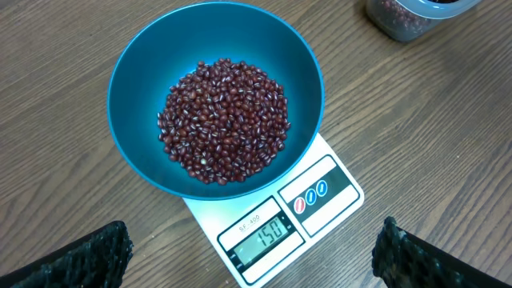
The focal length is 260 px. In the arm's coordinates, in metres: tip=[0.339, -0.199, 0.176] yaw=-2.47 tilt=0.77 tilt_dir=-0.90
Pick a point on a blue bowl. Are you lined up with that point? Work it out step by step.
Blue bowl: pixel (209, 31)
Spot straight below the gripper: (254, 232)
Offset right in the picture ≈ -0.046 m
Offset up in the picture ≈ 0.181 m
Picture right, in the arm's axes = (cos(yaw), sin(yaw)) = (cos(-2.47), sin(-2.47)) = (-0.783, -0.622)
Picture up, in the arm's axes = (-sin(yaw), cos(yaw)) = (0.622, -0.783)
Move = offset right × picture right + offset up × picture up = -0.046 × (-0.783, -0.622) + 0.181 × (0.622, -0.783) = (0.149, -0.113) m
Target = tip + move = (0.339, -0.199) + (0.149, -0.113) = (0.488, -0.312) m
Length of the move = √(0.149² + (-0.113)²) = 0.187 m
Lined up (within 0.02 m)? 0.187 ≥ 0.02, so no
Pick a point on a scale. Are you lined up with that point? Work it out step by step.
Scale: pixel (264, 226)
Spot straight below the gripper: (254, 232)
Offset right in the picture ≈ 0.009 m
Offset up in the picture ≈ 0.005 m
Picture right, in the arm's axes = (cos(yaw), sin(yaw)) = (cos(-2.47), sin(-2.47)) = (-0.783, -0.622)
Picture up, in the arm's axes = (-sin(yaw), cos(yaw)) = (0.622, -0.783)
Move = offset right × picture right + offset up × picture up = 0.009 × (-0.783, -0.622) + 0.005 × (0.622, -0.783) = (-0.004, -0.010) m
Target = tip + move = (0.339, -0.199) + (-0.004, -0.010) = (0.335, -0.209) m
Length of the move = √((-0.004)² + (-0.010)²) = 0.011 m
Lined up (within 0.02 m)? 0.011 < 0.02, so yes
